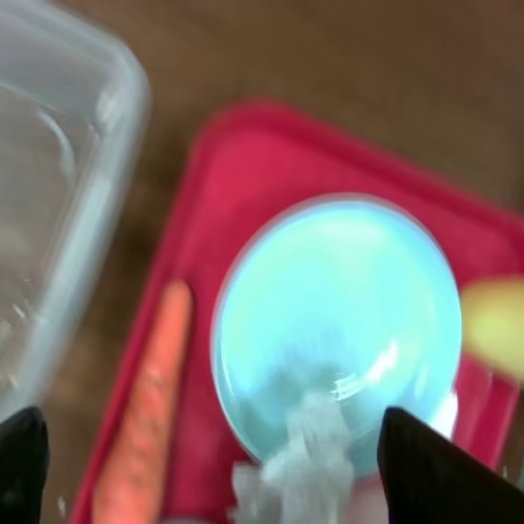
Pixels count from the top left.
Prompt: To push the orange carrot away from the gripper, which side of it should your hand go on, left or right, as seen from the camera?
(A) right
(B) left
Response: (A) right

Prompt: Should a hand pushing the orange carrot toward the gripper rest on its left side, camera's view?
(A) yes
(B) no
Response: (A) yes

